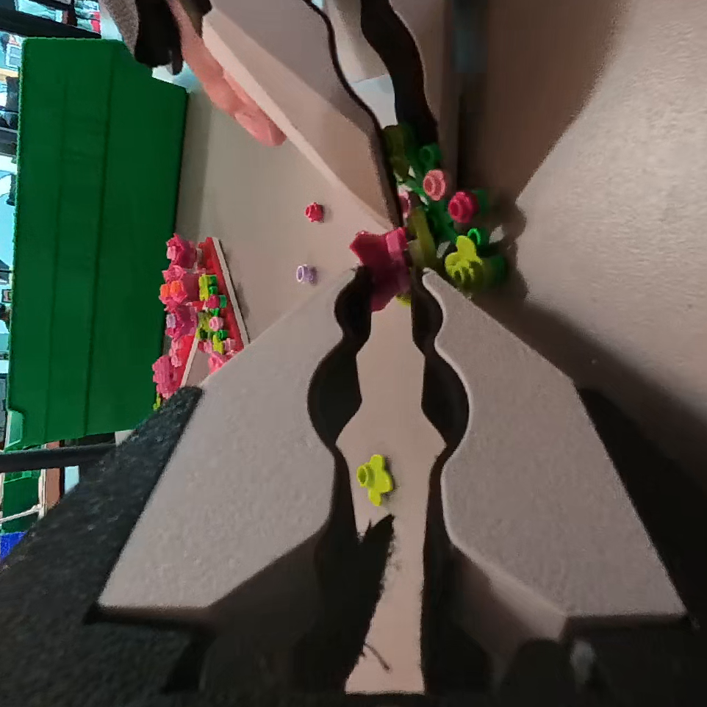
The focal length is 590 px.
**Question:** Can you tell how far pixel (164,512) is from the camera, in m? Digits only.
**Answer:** 0.076

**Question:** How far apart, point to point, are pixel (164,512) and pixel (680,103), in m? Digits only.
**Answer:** 0.107

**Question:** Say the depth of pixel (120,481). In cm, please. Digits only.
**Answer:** 8.1

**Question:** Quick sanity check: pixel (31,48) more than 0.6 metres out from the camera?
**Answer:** no

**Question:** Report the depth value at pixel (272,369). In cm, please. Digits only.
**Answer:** 10.0

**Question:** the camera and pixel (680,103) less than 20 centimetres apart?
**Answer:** yes

